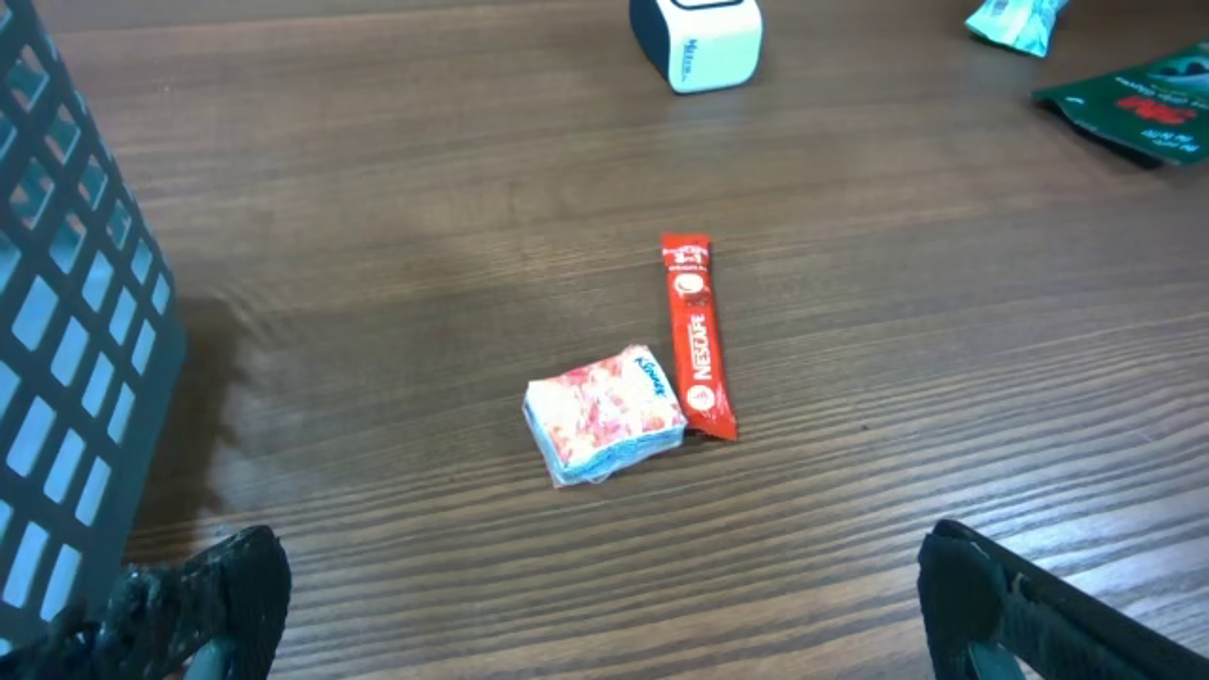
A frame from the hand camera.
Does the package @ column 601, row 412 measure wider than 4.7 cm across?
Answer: Yes
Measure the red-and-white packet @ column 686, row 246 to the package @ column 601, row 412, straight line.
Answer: Around 15.2 cm, point to point.
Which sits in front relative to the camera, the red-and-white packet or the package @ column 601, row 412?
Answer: It's the package.
